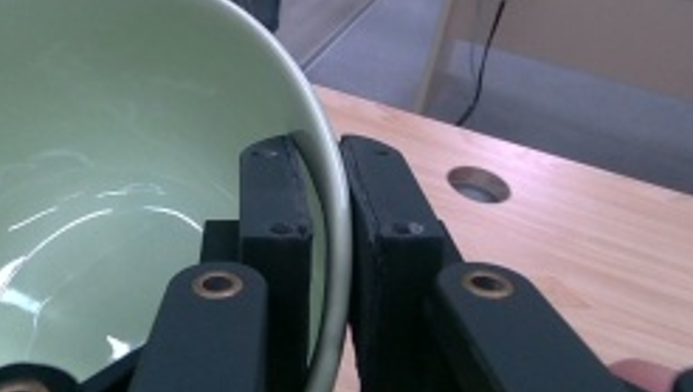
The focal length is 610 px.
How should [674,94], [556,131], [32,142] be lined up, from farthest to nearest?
1. [556,131]
2. [674,94]
3. [32,142]

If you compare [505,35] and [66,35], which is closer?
[66,35]

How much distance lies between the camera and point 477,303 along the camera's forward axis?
6.8 cm

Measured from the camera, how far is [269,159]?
0.09 metres

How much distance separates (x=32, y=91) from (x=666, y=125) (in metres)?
2.42

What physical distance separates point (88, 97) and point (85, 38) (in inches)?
0.62

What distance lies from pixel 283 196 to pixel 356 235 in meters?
0.01

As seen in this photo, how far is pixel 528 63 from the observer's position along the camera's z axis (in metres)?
2.49

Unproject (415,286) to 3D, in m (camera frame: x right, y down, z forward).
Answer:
(0.008, 0.011, 0.076)

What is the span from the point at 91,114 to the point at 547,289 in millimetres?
350

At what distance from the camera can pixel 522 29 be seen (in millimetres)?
1561

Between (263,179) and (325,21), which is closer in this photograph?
(263,179)

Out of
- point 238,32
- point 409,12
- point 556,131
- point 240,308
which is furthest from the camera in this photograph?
point 409,12

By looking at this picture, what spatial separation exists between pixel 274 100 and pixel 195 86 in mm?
26

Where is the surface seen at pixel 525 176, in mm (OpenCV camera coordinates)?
(144, -17, 525)

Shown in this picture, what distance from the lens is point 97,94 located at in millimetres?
127

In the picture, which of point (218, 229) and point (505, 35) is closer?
point (218, 229)

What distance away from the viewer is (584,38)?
153.2 centimetres

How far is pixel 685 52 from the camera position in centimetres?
149.4

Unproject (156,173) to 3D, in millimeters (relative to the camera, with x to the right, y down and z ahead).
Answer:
(-46, -5, 144)

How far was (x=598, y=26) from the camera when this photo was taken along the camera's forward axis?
1511mm

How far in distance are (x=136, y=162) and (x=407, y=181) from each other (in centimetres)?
8.0

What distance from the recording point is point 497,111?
2106 mm
